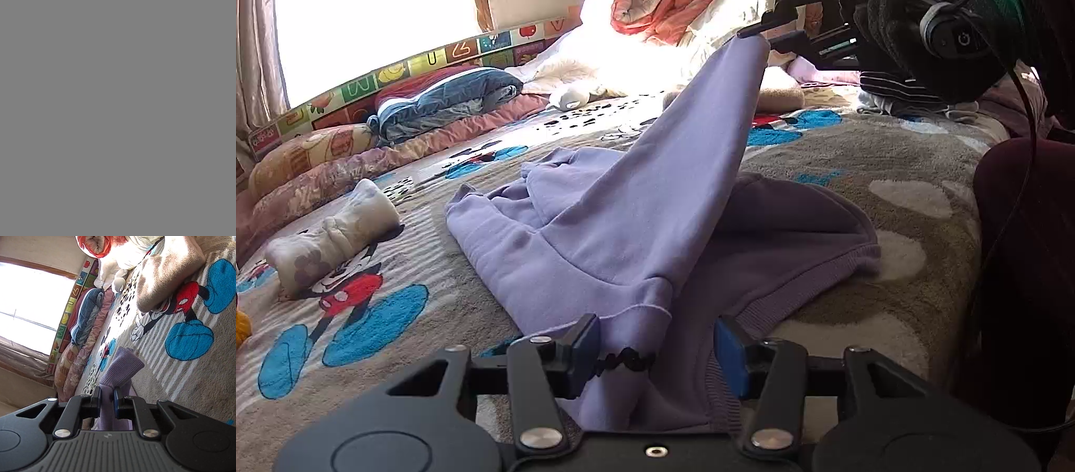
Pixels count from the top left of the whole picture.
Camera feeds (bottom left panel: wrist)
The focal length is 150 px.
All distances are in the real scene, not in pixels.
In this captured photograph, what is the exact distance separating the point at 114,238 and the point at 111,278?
0.540 meters

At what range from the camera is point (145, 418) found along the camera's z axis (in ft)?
0.226

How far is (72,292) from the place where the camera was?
155.0 centimetres

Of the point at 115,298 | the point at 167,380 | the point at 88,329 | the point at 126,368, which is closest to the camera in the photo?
the point at 126,368

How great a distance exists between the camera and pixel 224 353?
161 millimetres

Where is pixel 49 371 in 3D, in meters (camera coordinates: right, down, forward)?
(-0.890, 0.225, 1.827)

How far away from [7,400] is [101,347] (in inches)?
88.14

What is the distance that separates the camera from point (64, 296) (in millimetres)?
1622

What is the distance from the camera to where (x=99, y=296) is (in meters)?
1.209

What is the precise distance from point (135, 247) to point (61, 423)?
29.74 inches

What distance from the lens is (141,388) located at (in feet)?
1.117

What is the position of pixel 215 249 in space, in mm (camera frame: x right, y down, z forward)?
(197, -203, 196)

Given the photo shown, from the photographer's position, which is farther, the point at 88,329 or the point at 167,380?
the point at 88,329

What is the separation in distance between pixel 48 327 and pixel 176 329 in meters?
1.742

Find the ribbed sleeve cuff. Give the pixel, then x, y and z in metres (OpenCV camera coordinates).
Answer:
[123,363], at (0.005, 0.009, 0.138)

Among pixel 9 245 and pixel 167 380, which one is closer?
pixel 167 380

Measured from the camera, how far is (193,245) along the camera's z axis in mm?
237

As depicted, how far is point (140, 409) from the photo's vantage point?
0.079 m
